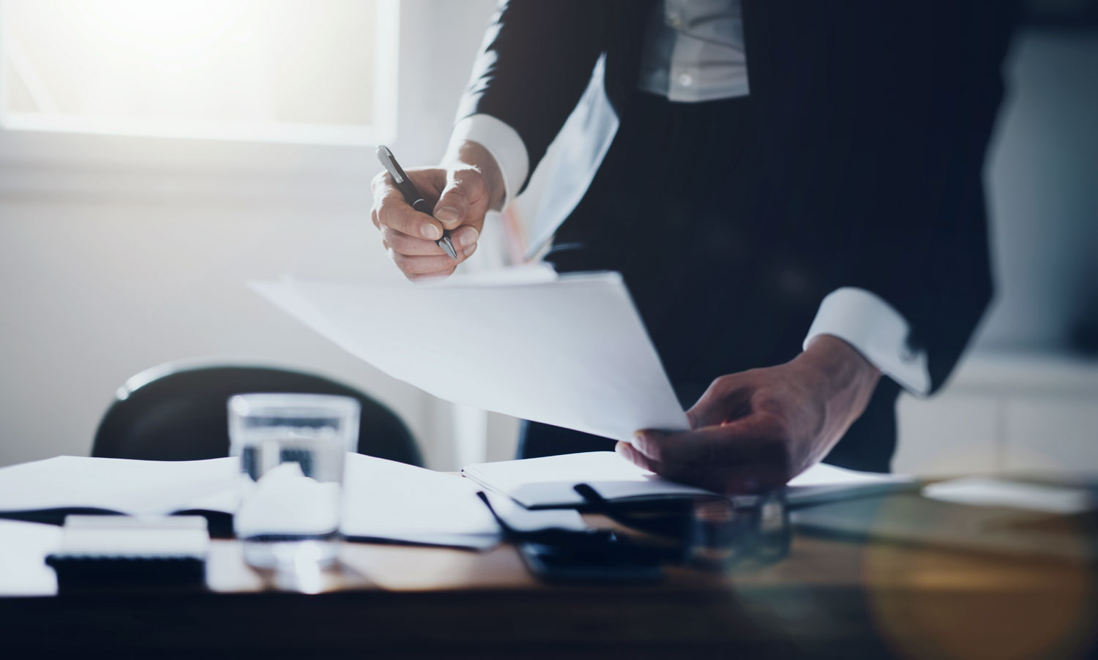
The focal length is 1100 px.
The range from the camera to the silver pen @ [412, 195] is 93.5 centimetres.
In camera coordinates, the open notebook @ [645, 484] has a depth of 76.9 centimetres.
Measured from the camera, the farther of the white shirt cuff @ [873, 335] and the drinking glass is the white shirt cuff.
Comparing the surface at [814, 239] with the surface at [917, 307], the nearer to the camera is the surface at [917, 307].
